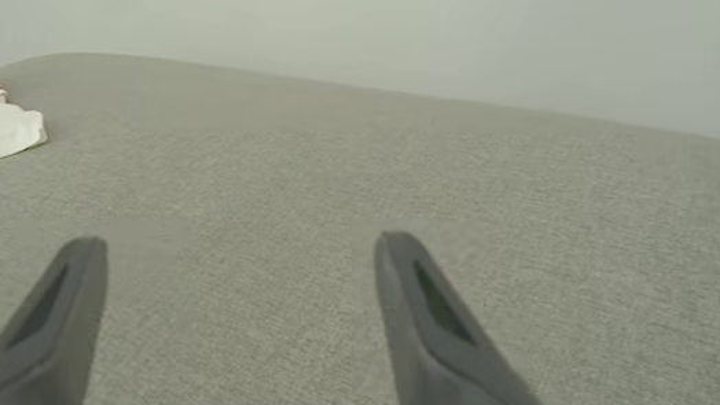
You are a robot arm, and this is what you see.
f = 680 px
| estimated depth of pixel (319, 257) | 0.285 m |
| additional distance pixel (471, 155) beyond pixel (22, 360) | 0.281 m |
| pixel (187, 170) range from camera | 0.356 m |
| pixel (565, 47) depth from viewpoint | 0.560 m |
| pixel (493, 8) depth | 0.571 m |
